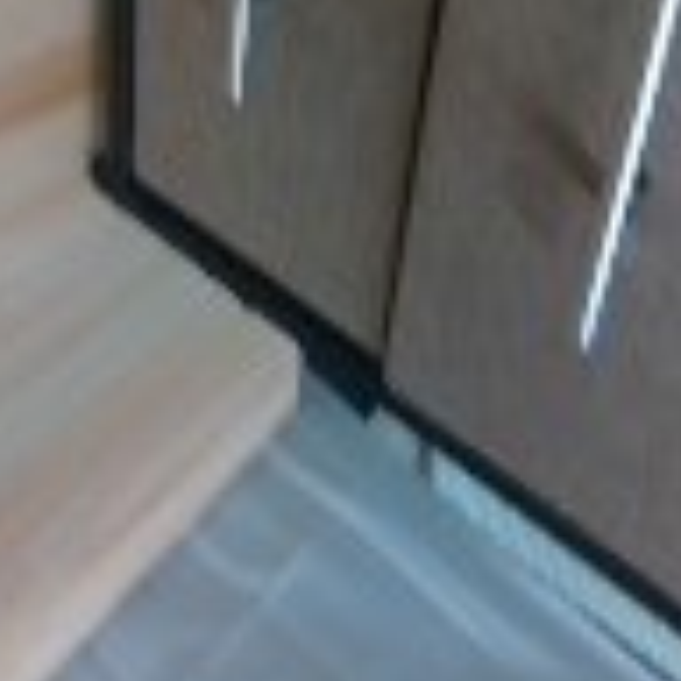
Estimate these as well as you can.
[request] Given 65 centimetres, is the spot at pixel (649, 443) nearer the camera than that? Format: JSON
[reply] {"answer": true}
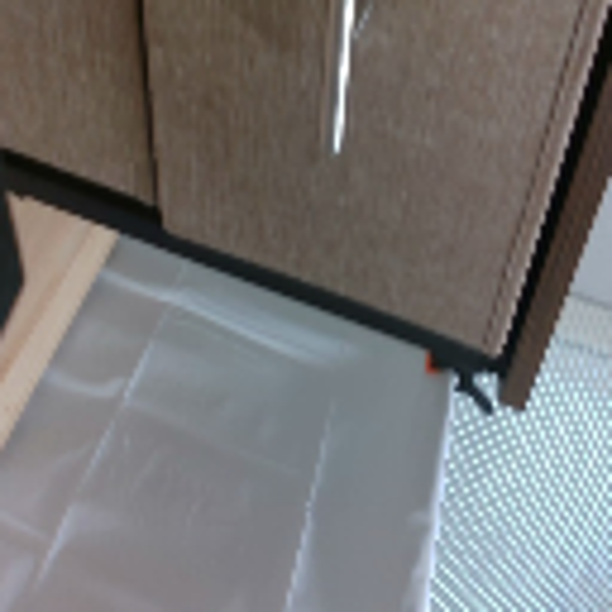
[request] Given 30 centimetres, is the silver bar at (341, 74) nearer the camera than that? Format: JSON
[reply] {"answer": true}
